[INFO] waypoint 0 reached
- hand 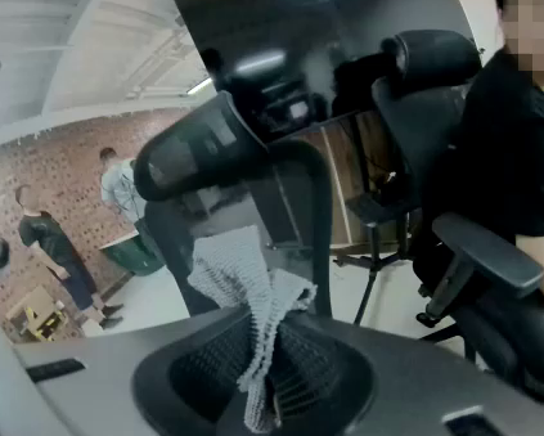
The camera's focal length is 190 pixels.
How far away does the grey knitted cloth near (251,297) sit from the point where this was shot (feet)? 0.3
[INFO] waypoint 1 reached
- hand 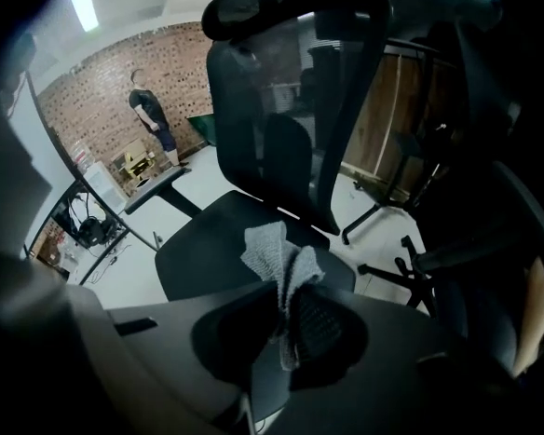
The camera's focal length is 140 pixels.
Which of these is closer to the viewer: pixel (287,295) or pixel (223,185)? pixel (287,295)
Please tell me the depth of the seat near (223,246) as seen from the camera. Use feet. 1.4
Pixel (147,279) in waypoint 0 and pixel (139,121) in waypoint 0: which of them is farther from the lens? pixel (139,121) in waypoint 0
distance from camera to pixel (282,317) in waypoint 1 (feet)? 0.3
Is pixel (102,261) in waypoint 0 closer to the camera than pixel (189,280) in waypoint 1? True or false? False.
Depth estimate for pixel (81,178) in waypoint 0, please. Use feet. 6.1
